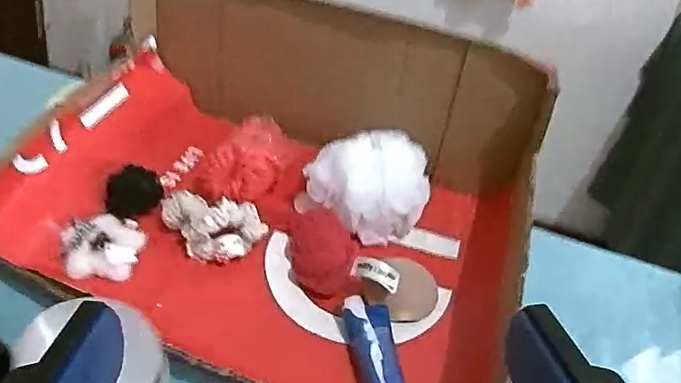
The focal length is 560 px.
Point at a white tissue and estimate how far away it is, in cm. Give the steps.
Pixel: (368, 181)
Endpoints: (332, 143), (418, 217)
Size in the image = √((418 − 332)² + (217 − 143)²) = 113 px
Physical size ≈ 8.4 cm
Distance = focal length × physical size ÷ size in the image = 560 × 8.4 ÷ 113 = 41.6 cm
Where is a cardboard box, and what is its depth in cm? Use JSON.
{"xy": [327, 69], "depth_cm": 46.9}
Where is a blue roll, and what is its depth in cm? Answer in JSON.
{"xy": [363, 320], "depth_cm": 34.0}
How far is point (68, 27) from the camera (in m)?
1.77
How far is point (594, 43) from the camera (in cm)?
118.7
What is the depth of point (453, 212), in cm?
46.2
